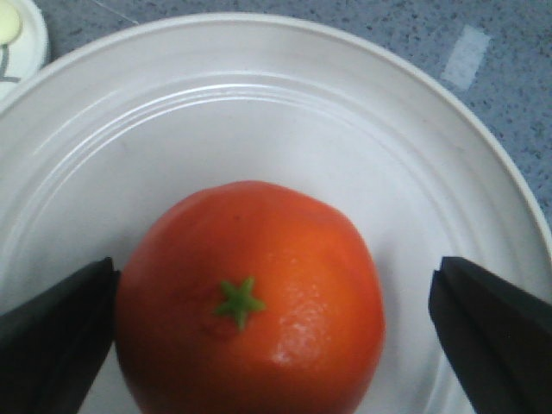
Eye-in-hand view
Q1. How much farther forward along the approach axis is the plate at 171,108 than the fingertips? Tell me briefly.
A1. 5.5 centimetres or so.

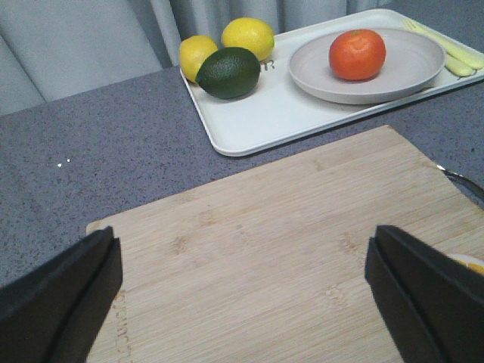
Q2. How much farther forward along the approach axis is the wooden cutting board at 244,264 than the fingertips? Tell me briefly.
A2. 15.5 centimetres or so.

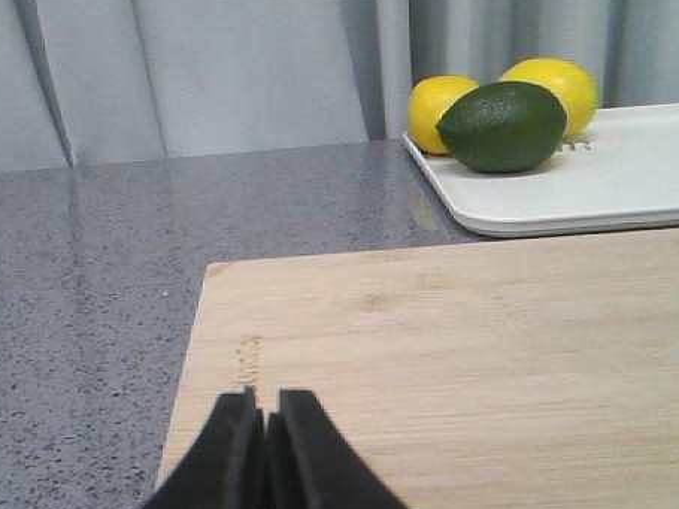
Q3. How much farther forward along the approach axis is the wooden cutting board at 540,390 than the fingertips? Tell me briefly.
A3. 12.2 centimetres or so.

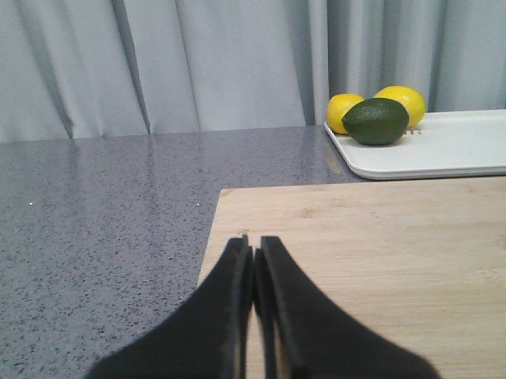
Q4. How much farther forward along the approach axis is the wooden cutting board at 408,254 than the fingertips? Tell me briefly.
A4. 12.9 centimetres or so.

